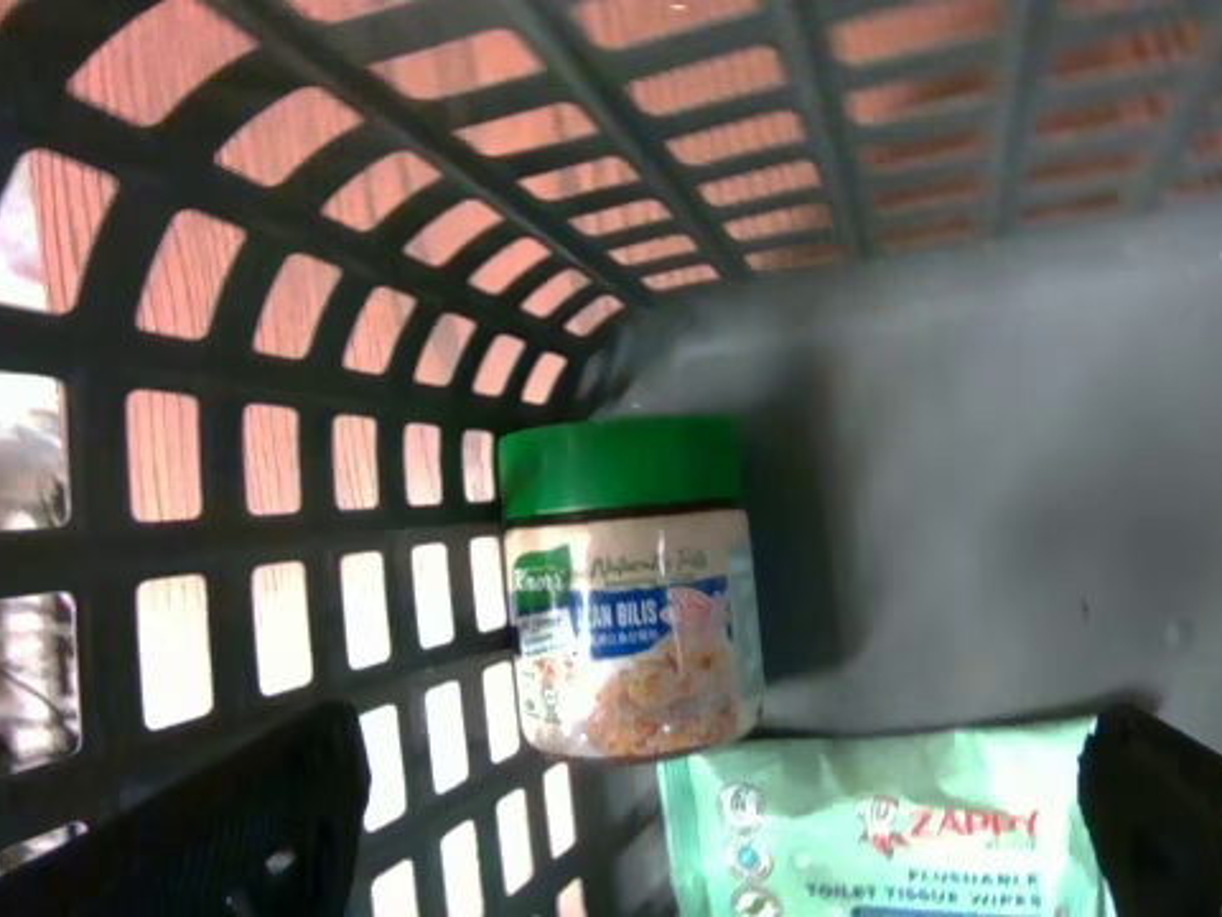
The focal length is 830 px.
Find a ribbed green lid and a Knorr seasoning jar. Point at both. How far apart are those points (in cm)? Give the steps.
Ribbed green lid: pixel (594, 467), depth ~ 20.1 cm
Knorr seasoning jar: pixel (627, 531), depth ~ 19.9 cm
Difference across the image ~ 1.7 cm
Depth difference = 20.1 - 19.9 = 0.2 cm
Straight-line distance = sqrt(difference across the image**2 + depth difference**2) = sqrt(1.7**2 + 0.2**2) = 1.7 cm
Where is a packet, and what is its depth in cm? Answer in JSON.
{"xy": [910, 826], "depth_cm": 21.7}
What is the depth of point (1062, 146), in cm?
18.0
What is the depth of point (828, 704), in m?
0.248
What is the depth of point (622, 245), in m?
0.209
